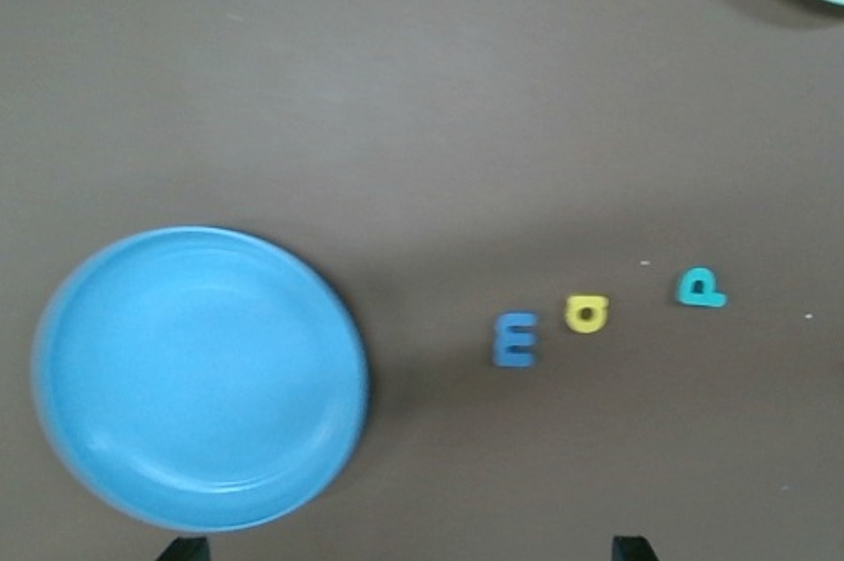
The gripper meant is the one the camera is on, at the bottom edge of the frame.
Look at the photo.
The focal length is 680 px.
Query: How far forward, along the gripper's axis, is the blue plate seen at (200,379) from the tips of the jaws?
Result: About 27.2 centimetres.
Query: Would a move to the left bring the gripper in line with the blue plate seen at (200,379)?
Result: Yes.
